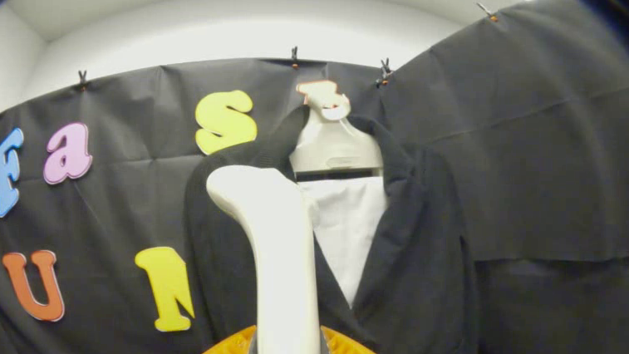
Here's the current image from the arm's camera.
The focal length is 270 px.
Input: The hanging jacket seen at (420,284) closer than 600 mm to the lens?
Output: Yep.
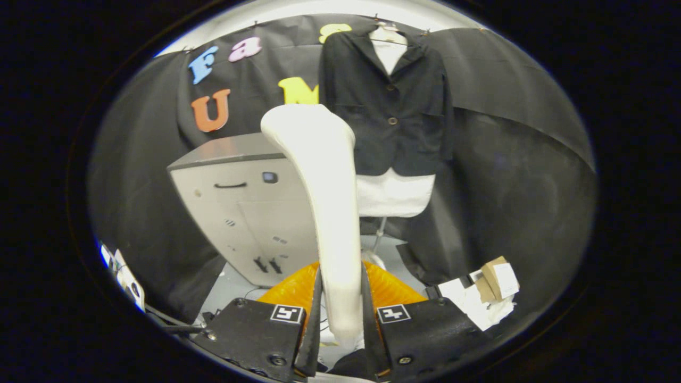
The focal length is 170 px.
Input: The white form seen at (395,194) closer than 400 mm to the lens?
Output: Nope.
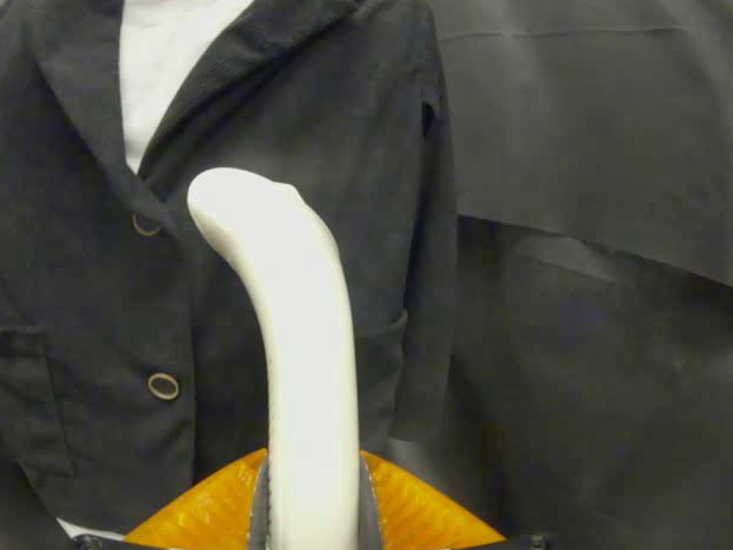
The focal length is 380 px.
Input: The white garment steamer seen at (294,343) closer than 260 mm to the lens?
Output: Yep.
